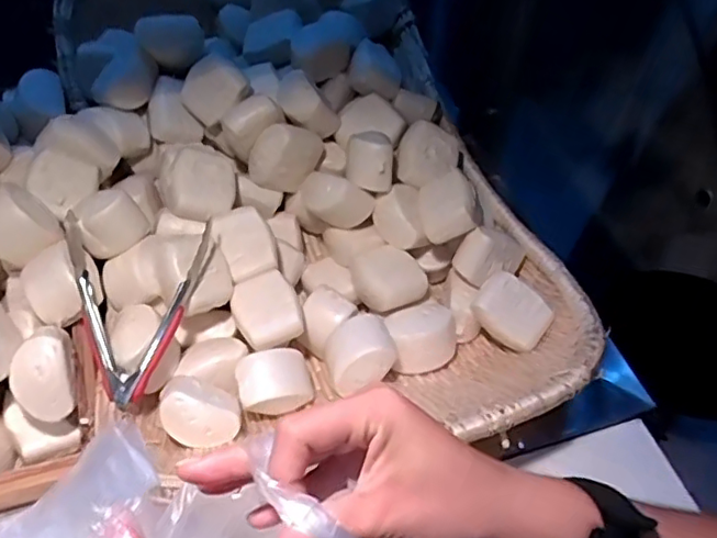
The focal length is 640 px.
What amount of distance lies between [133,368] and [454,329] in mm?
358

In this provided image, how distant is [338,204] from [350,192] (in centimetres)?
2.1

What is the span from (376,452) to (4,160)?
0.652 m

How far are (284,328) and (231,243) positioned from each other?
0.391ft

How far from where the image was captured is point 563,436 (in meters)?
0.737

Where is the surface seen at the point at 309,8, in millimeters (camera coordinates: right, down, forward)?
(-72, -378, 934)

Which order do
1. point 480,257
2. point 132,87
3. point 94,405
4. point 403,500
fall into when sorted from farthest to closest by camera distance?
point 132,87, point 480,257, point 94,405, point 403,500

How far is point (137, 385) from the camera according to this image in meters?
0.645

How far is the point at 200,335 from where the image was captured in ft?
2.426

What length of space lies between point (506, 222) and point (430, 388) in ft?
0.795

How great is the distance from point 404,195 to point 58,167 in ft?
1.339

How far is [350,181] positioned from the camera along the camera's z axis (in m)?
0.777

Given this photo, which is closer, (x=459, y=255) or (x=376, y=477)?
(x=376, y=477)

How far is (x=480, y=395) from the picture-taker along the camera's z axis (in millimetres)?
635

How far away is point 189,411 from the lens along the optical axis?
63.4 centimetres

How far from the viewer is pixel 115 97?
2.699 ft

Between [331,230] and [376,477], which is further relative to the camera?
[331,230]

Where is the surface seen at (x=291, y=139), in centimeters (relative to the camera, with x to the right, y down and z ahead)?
(-8.1, -15.6, 78.1)

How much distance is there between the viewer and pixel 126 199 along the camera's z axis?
2.331 feet

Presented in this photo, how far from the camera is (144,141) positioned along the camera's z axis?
0.838 m

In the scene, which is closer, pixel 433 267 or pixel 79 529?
pixel 79 529

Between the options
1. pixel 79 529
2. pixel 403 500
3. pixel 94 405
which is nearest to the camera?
pixel 403 500

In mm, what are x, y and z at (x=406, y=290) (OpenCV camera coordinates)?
(57, 25, 754)
